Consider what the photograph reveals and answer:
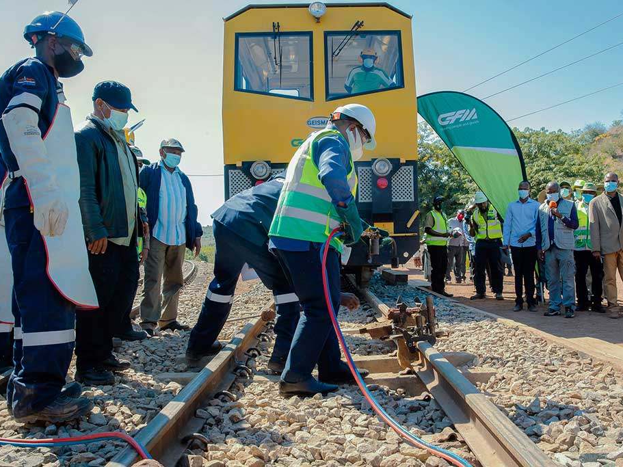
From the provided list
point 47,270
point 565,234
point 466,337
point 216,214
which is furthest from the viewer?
point 565,234

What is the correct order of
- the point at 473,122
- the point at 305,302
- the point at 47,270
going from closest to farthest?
the point at 47,270, the point at 305,302, the point at 473,122

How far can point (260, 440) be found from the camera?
2628 millimetres

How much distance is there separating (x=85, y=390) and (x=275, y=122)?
5307mm

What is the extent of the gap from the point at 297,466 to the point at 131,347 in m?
2.92

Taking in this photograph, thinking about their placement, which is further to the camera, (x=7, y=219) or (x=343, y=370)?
(x=343, y=370)

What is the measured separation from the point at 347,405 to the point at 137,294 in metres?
8.53

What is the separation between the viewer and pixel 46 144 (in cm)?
282

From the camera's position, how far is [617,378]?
3606 mm

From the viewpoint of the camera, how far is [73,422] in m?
2.78

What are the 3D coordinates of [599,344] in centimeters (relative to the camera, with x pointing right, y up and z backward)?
(244, -95, -452)

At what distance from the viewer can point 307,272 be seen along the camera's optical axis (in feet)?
10.9

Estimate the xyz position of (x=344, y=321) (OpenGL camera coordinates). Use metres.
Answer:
(0.39, -1.05, -6.42)

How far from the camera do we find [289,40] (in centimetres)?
817

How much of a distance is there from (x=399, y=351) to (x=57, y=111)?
2.72 metres

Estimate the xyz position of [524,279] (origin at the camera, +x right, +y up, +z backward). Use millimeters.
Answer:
(3143, -675, -7869)

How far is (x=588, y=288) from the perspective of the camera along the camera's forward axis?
881cm

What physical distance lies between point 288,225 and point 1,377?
2.02 m

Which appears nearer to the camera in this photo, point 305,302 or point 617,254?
point 305,302

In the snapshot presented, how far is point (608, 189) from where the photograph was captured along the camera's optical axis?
24.2 feet

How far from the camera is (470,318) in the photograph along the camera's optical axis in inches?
256

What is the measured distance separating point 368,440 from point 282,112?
6155 millimetres

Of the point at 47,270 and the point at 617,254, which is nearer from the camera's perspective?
the point at 47,270
